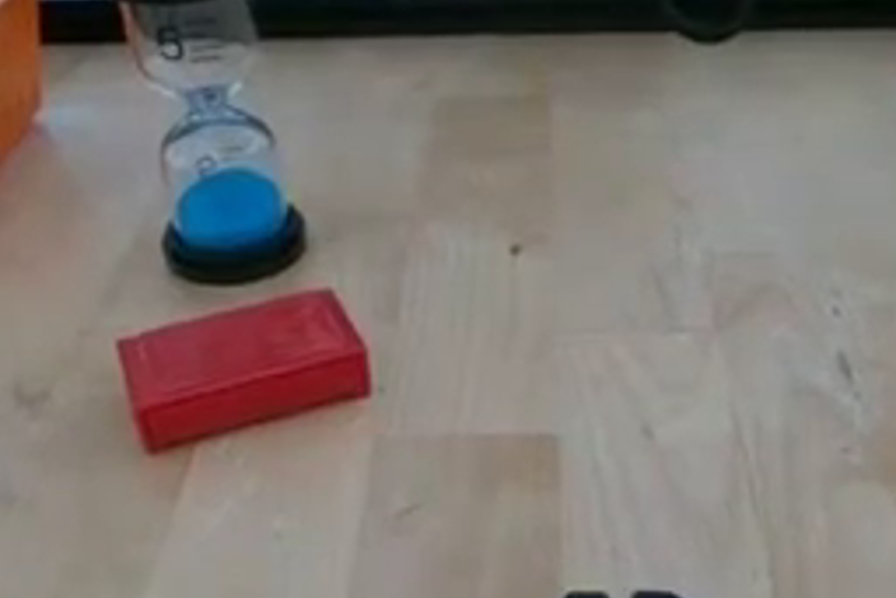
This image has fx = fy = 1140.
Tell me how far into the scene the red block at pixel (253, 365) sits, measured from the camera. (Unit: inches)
~11.6in

